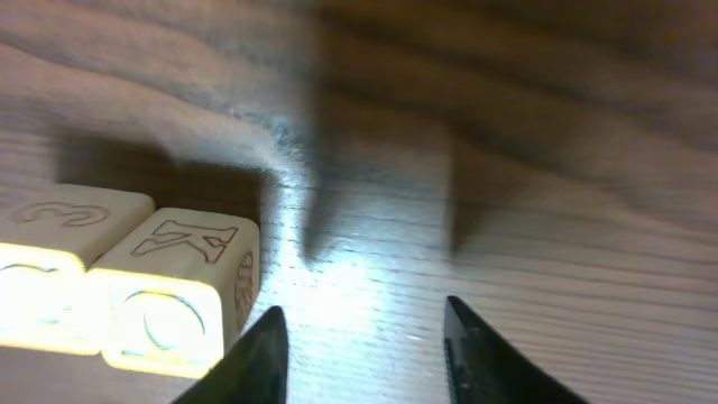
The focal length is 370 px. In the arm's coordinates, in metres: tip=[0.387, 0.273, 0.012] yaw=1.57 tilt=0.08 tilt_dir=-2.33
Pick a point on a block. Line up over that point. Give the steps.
Block: at (173, 281)
Where the gripper would land: (358, 289)
Offset right in the image ≈ -0.038 m
Offset up in the image ≈ 0.023 m
Image right, in the arm's axes = (cos(yaw), sin(yaw)) = (cos(1.57), sin(1.57)) = (0.001, 1.000)
Image up, in the arm's axes = (-sin(yaw), cos(yaw)) = (-1.000, 0.001)
Move = offset right × image right + offset up × image up = -0.038 × (0.001, 1.000) + 0.023 × (-1.000, 0.001) = (-0.023, -0.038) m
Target = tip + move = (0.387, 0.273) + (-0.023, -0.038) = (0.364, 0.235) m
Length of the move = √((-0.023)² + (-0.038)²) = 0.044 m
Lined up to begin with (within 0.02 m)? 0.044 ≥ 0.02, so no
